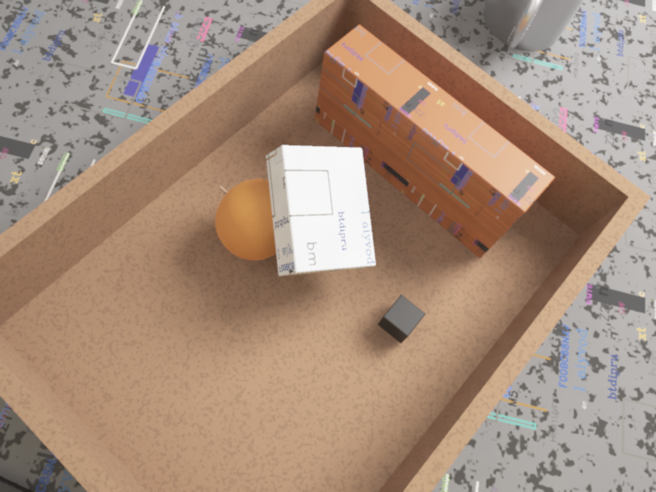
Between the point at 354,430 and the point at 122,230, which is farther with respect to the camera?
the point at 122,230

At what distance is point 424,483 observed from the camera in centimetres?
33.4

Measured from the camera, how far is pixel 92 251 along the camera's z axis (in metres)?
0.44

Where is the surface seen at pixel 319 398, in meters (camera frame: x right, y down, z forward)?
(-0.006, 0.110, 0.417)

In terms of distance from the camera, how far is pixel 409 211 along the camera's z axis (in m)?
0.48

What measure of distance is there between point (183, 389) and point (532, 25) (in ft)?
1.47

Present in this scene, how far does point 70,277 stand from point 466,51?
1.353ft

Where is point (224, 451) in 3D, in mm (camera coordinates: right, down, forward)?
(-72, 142, 396)

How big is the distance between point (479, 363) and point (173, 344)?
0.23 m

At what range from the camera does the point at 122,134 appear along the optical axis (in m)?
0.49

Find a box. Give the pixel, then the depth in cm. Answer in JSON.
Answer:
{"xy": [425, 142], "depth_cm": 41.6}

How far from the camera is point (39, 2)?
528mm

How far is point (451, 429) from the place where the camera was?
1.141 ft

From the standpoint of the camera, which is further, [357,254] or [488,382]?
[357,254]

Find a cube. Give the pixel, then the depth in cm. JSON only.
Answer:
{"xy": [401, 319], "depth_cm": 42.2}

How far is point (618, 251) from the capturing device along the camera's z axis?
49.4 centimetres

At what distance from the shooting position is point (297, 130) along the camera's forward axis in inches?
19.76

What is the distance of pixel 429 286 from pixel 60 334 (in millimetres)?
279

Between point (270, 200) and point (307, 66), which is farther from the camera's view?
point (307, 66)
